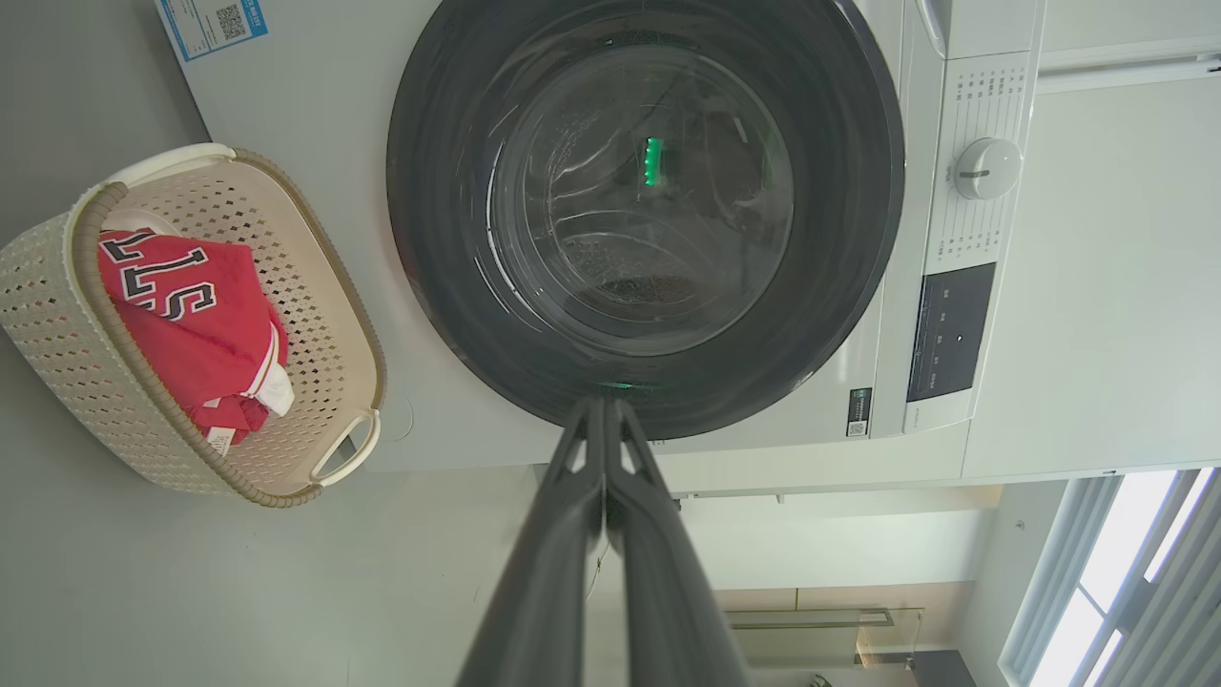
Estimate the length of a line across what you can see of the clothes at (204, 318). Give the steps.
True size ≈ 17.8 cm
Endpoints: (155, 229), (263, 424)
Size in pixels = √((263 - 155)² + (424 - 229)²) = 223 px
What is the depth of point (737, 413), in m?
0.49
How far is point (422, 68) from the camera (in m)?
0.39
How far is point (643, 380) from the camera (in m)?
0.50
